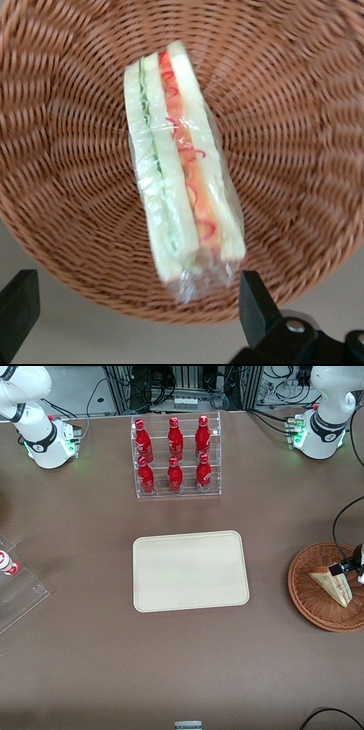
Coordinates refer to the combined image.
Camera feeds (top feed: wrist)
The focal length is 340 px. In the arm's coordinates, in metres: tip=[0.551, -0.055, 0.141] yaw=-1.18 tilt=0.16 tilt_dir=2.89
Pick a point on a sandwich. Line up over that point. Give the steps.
Sandwich: pixel (178, 170)
Spot straight below the gripper: (147, 252)
Gap right in the picture ~ 0.014 m
Gap up in the picture ~ 0.039 m
Picture right, in the arm's axes = (cos(yaw), sin(yaw)) = (cos(-1.18), sin(-1.18)) = (0.381, -0.925)
Picture up, in the arm's axes = (-sin(yaw), cos(yaw)) = (0.925, 0.381)
Move = gap right * picture right + gap up * picture up = 0.014 * (0.381, -0.925) + 0.039 * (0.925, 0.381) = (0.041, 0.002) m
Goal = tip + move = (0.551, -0.055) + (0.041, 0.002) = (0.592, -0.053) m
Distance to move = sqrt(0.041**2 + 0.002**2) = 0.041 m
Already lined up (within 0.02 m)? 0.041 >= 0.02, so no
